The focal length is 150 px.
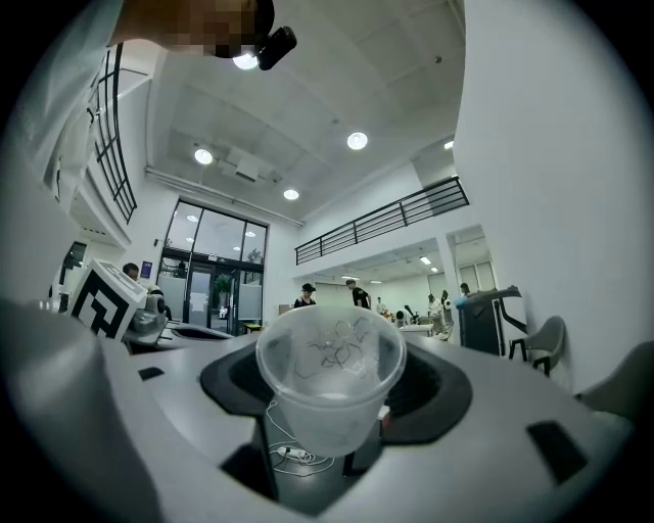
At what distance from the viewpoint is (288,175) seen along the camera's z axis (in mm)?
5247

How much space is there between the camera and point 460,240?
3095 mm

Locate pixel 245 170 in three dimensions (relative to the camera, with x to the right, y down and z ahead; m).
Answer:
(-2.445, -2.535, 3.722)

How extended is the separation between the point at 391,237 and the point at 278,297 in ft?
14.96

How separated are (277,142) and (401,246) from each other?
472.6 cm

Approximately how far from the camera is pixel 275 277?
225.81 inches

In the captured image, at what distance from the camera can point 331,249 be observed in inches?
202.06

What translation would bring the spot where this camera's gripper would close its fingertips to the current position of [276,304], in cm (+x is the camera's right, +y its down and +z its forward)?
(-206.8, 173.6, 541.9)

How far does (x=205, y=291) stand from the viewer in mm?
4019

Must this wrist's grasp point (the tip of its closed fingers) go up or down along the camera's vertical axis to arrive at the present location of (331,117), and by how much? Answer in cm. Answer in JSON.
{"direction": "up", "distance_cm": 388.2}

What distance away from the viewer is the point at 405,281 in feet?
21.31

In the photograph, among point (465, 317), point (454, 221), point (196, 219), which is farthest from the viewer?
point (196, 219)

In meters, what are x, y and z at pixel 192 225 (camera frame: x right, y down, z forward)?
(-4.600, -1.096, 4.026)

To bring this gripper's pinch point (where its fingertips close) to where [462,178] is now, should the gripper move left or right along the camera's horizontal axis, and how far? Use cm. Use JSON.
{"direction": "right", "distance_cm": 268.0}

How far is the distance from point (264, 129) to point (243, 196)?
7.947 feet

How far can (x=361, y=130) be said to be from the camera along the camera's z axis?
12.024 feet

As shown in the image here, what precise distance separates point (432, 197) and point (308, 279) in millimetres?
5451

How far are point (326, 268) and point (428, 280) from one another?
4396mm

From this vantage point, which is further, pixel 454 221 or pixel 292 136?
pixel 292 136

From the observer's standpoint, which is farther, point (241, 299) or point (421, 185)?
point (241, 299)

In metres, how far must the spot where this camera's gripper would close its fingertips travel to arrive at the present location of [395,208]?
4.26

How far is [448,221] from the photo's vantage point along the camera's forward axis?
8.927 ft

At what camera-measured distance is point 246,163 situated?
376.1cm

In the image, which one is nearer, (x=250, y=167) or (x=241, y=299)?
(x=250, y=167)

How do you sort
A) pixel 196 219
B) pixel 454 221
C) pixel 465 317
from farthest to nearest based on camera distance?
pixel 196 219 → pixel 454 221 → pixel 465 317

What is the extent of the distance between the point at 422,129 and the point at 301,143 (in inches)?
139.72

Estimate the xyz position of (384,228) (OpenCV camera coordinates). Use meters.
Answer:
(1.440, -0.798, 3.928)
